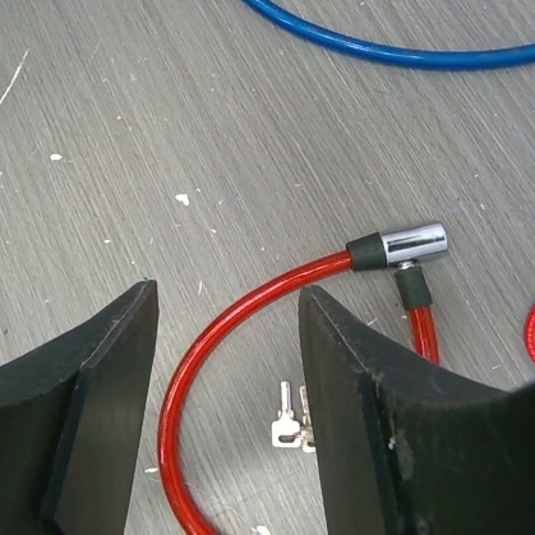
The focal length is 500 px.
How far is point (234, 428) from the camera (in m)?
0.328
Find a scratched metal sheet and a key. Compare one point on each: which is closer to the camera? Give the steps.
Scratched metal sheet: pixel (166, 93), depth ≈ 37.8 cm
Key: pixel (285, 427), depth ≈ 32.1 cm
Depths: 32.1 < 37.8
Closer to the camera: key
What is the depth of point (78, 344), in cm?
9.6
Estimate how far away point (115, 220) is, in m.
0.365
